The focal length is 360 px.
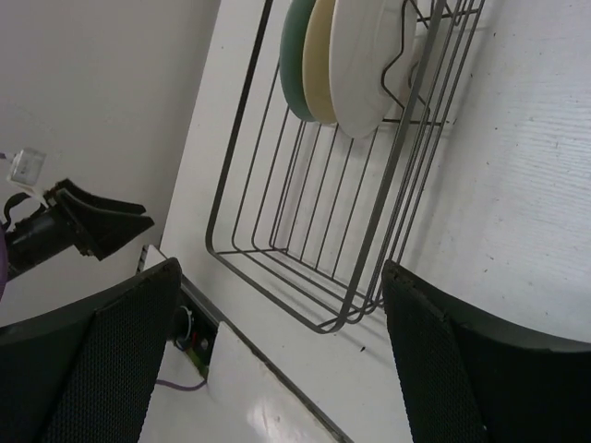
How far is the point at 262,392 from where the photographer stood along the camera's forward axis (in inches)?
20.68

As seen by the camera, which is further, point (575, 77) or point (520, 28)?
point (520, 28)

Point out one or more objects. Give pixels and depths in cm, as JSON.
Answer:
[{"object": "rack", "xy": [277, 214], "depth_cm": 55.4}, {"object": "teal plate", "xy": [294, 55], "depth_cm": 35.4}]

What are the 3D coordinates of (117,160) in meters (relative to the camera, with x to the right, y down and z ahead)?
(-0.416, -0.157, 0.840)

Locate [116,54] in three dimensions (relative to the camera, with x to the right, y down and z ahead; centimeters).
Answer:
(-38.6, -37.1, 77.1)

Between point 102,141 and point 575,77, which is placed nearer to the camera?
point 575,77

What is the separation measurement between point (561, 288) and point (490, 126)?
0.510ft

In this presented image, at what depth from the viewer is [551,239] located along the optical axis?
28.7cm

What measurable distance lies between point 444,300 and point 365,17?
10.63 inches

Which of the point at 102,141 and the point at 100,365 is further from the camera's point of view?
the point at 102,141

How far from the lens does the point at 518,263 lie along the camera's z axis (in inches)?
11.87

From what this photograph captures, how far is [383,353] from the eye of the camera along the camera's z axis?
0.390 metres

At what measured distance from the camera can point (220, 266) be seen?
663 mm

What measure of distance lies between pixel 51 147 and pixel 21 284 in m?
0.324

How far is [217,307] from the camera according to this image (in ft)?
2.151

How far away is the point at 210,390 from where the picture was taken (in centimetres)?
63.1

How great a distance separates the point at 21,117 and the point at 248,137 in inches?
18.38

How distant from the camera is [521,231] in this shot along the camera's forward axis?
0.305 meters
